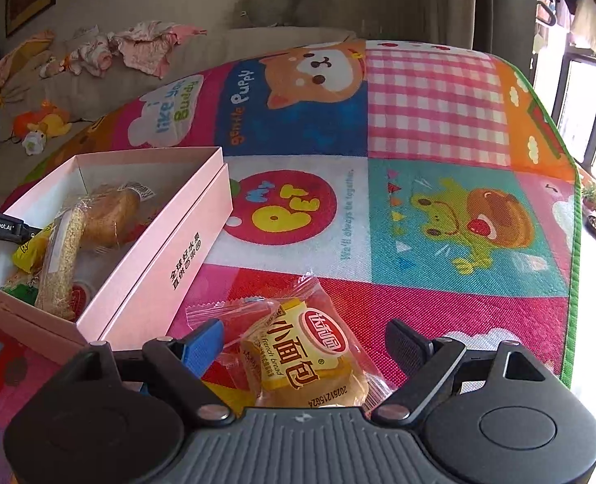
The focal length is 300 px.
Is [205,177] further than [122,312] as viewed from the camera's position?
Yes

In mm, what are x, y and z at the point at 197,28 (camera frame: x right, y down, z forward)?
(-394, -830, 923)

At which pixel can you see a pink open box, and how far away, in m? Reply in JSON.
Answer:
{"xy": [164, 260], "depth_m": 0.174}

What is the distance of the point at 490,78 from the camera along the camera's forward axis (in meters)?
0.319

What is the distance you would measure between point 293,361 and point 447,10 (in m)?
0.855

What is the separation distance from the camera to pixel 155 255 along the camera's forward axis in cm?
16.5

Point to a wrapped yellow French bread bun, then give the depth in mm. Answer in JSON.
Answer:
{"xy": [303, 362], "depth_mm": 128}

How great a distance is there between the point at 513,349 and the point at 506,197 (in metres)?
0.291

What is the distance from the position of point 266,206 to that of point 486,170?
27.3 cm

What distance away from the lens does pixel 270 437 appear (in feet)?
0.158

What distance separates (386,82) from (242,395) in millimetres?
377

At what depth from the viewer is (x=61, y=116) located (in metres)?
0.979

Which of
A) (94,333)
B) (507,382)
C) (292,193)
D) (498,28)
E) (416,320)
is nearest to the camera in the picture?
(507,382)

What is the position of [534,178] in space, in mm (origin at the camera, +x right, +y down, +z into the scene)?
(315, -88, 311)

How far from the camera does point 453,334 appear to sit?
0.585ft

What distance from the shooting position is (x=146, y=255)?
0.516ft

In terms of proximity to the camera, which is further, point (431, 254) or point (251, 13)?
point (251, 13)

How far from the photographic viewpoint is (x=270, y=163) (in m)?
0.362

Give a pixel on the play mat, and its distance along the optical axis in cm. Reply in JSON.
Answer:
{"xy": [442, 228], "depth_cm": 26.9}

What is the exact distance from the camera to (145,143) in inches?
15.98
